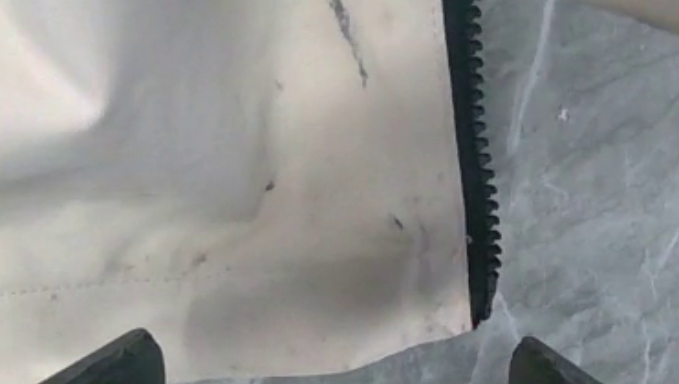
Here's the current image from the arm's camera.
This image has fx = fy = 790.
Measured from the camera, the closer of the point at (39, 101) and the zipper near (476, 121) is the point at (39, 101).
